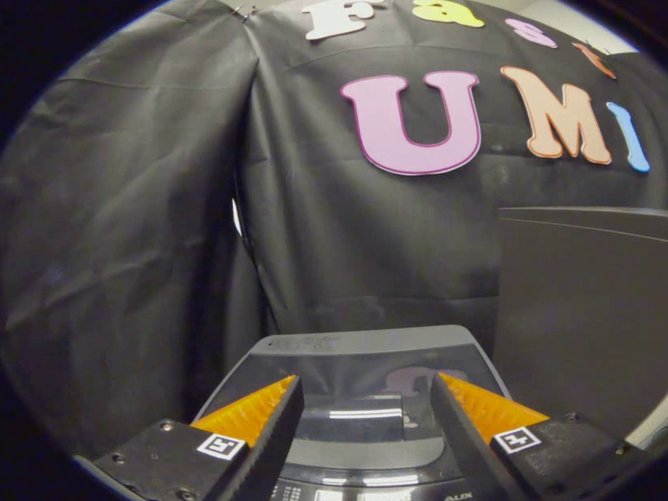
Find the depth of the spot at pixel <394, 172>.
19.1 inches
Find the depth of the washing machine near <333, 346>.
15.0 inches
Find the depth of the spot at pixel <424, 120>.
17.7 inches
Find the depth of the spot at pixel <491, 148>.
16.8 inches
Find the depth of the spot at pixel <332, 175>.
20.2 inches
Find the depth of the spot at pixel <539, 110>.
14.5 inches
